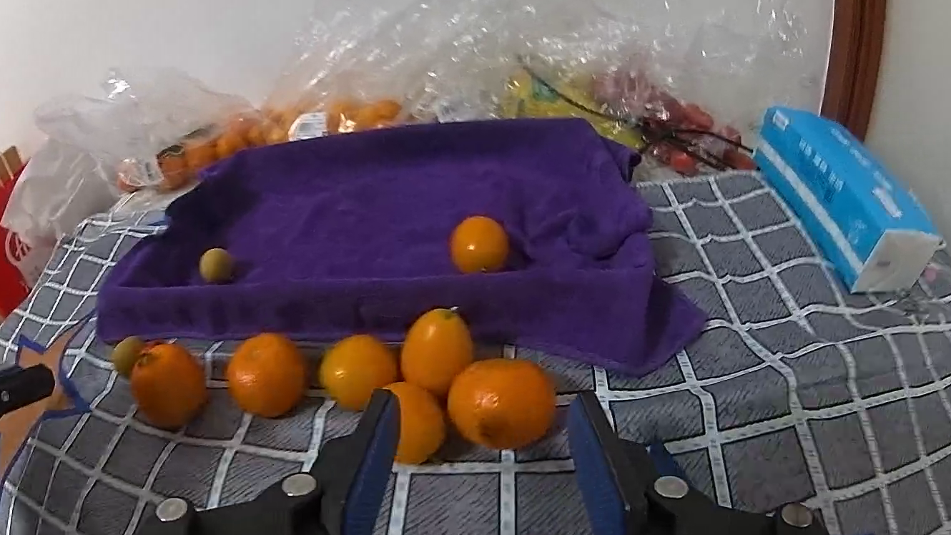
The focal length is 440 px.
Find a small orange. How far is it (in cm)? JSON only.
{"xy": [481, 245], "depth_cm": 23.6}
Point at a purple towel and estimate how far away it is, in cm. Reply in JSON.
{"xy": [401, 204], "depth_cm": 32.0}
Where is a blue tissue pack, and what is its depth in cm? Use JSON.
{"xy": [839, 204], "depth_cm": 21.3}
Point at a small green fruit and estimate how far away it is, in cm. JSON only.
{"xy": [216, 264], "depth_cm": 25.7}
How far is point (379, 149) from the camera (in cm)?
36.0
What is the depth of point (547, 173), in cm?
33.2
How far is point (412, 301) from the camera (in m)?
0.203
